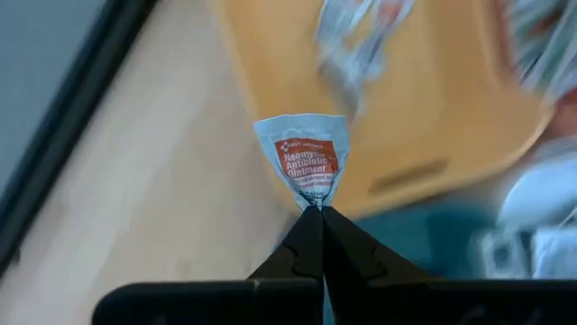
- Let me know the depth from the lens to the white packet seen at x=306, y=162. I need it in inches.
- Depth: 4.1 in.
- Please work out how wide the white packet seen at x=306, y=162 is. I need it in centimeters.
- roughly 2.8 cm
